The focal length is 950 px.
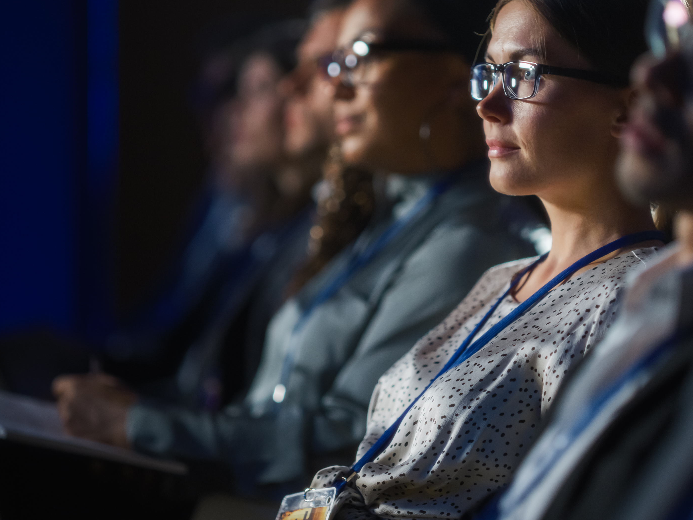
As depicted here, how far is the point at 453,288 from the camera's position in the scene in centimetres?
157

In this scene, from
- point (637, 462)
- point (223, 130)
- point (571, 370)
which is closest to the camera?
point (637, 462)

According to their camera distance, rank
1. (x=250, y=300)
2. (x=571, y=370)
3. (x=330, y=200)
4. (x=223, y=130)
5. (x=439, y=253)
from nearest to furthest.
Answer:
1. (x=571, y=370)
2. (x=439, y=253)
3. (x=330, y=200)
4. (x=250, y=300)
5. (x=223, y=130)

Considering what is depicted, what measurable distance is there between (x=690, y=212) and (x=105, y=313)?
15.0 feet

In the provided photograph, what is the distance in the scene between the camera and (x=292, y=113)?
3.20m

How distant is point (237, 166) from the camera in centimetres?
423

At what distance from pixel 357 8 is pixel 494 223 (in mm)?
538

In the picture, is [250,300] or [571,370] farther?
[250,300]

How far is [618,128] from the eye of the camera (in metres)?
1.20

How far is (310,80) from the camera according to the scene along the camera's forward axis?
111 inches

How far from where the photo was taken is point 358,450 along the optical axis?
4.17ft

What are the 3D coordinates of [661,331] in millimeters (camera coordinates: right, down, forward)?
(249, 57, 744)

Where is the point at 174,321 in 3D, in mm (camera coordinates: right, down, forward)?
(-646, 230, 3609)

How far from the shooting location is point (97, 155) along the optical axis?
4.86 m

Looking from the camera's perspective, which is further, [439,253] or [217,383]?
[217,383]

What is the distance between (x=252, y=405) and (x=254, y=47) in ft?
7.62

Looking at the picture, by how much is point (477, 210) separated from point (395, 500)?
0.70 meters

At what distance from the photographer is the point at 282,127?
12.3 ft

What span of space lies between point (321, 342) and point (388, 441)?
0.60 meters

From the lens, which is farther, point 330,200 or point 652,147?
point 330,200

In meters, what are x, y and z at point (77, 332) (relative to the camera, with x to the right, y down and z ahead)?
(-1.35, 0.36, 4.85)

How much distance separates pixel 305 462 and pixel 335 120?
0.78 meters

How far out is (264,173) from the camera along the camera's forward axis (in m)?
4.00
